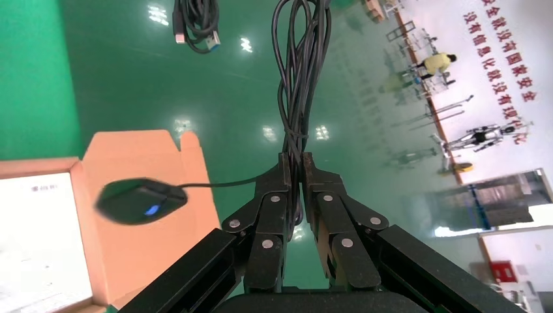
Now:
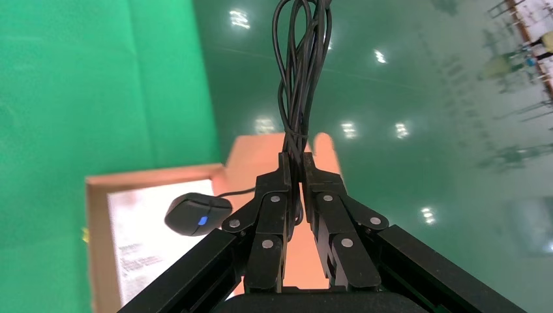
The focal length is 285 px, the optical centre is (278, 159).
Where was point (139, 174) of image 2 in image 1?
out of view
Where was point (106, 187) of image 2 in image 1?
out of view
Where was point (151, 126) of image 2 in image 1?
out of view
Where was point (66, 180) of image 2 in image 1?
out of view
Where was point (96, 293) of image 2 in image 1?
out of view
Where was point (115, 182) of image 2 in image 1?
out of view
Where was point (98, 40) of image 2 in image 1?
out of view
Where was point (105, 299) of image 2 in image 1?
out of view
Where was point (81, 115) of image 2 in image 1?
out of view
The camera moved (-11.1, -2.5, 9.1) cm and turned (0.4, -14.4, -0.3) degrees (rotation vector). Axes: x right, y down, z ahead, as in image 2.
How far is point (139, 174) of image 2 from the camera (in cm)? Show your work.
In image 1: out of view, so can't triangulate
Depth ~ 38.3 cm
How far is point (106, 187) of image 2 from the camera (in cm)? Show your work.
In image 1: out of view, so can't triangulate
Depth ~ 37.7 cm
